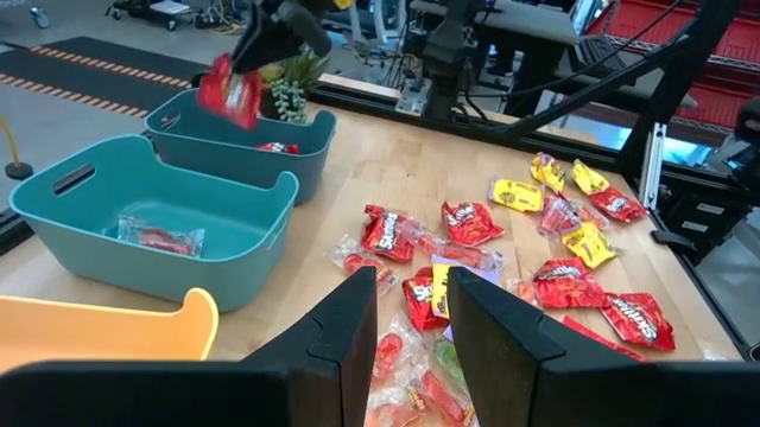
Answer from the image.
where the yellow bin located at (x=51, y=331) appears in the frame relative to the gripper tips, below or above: Below.
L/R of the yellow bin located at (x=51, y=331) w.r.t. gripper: Left.
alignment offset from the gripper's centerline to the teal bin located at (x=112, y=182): Left 0.284 metres; down 0.042 metres.
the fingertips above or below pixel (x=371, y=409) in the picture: Above.
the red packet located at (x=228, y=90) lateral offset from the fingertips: Left 0.184 metres.
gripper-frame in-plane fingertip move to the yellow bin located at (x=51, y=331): Left 0.244 metres; down 0.112 metres.
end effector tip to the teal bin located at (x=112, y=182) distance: 0.399 metres.
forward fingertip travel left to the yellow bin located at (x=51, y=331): 0.127 metres.
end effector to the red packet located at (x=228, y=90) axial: 0.352 metres.
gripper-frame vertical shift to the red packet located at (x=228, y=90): Up 0.043 metres.
